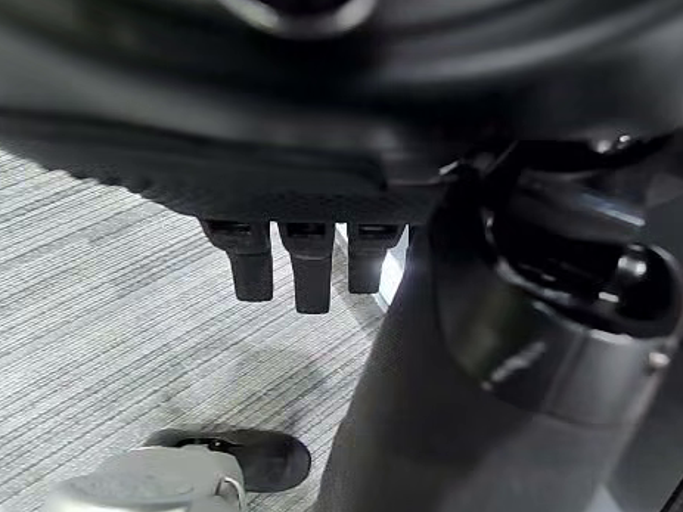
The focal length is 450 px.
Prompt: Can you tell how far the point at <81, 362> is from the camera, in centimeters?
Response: 58.5

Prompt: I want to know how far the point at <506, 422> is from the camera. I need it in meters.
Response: 0.065

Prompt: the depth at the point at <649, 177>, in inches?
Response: 2.5

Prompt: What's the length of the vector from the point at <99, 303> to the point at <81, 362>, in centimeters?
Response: 7.6

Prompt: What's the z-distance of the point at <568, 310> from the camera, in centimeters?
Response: 6.0

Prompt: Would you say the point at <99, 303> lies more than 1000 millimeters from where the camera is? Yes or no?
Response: no

